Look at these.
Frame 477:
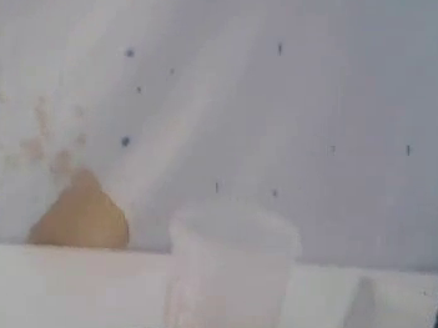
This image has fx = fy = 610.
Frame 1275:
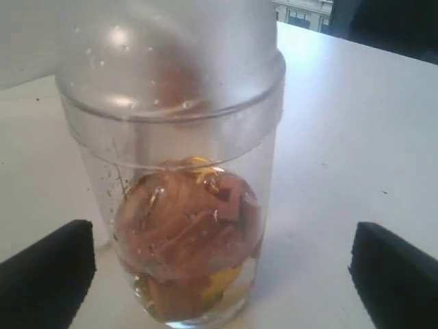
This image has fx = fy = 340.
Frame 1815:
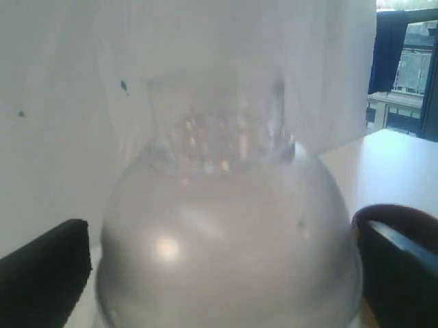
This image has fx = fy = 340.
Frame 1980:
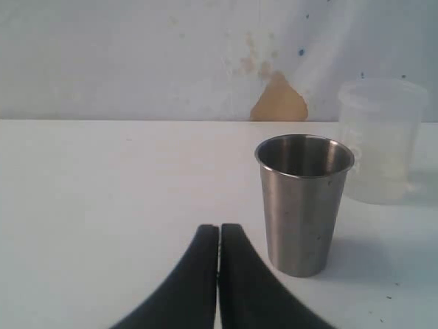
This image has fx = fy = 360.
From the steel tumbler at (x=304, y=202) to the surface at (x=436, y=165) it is 329 mm.
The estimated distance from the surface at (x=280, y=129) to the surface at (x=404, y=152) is 249 mm.
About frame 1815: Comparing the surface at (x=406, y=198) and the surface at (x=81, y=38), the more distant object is the surface at (x=406, y=198).
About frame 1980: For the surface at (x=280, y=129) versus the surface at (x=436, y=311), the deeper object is the surface at (x=280, y=129).
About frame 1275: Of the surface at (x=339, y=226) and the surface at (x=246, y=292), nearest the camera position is the surface at (x=246, y=292).
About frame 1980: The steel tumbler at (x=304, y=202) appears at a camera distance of 302 mm.
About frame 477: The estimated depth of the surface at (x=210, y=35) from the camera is 633 mm.
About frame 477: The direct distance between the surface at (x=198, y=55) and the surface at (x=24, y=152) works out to 208 mm.
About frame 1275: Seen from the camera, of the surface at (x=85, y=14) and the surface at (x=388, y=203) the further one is the surface at (x=85, y=14).
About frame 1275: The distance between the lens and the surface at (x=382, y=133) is 362 mm.
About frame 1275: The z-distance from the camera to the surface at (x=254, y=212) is 267 mm.
